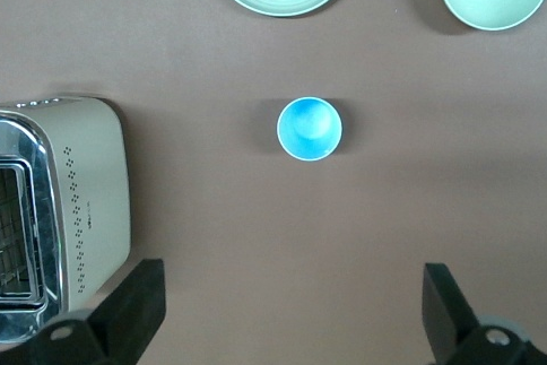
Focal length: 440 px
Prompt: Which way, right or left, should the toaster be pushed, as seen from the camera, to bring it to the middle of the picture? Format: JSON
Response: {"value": "right"}

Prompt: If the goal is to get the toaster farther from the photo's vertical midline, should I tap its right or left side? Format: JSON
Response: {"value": "right"}

